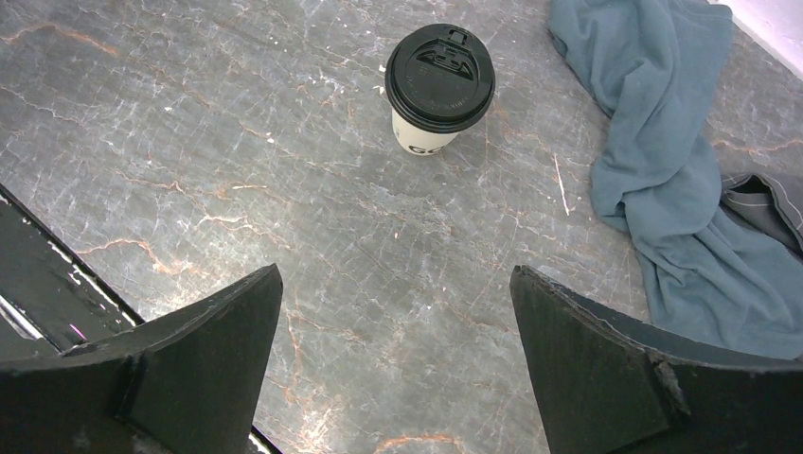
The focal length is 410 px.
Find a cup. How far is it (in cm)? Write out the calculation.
Pixel: (438, 73)
Edges: (388, 97), (494, 78)
Size in pixels = √((494 − 388)² + (97 − 78)²) = 108 px
Real size ≈ 8.6 cm
Distance = focal length × real size / size in pixels = 410 × 8.6 / 108 = 32.6 cm
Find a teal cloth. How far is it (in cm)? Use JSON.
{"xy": [642, 47], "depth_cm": 41.4}
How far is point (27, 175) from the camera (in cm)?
39.6
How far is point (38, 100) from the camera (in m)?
0.407
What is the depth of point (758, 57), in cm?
49.2
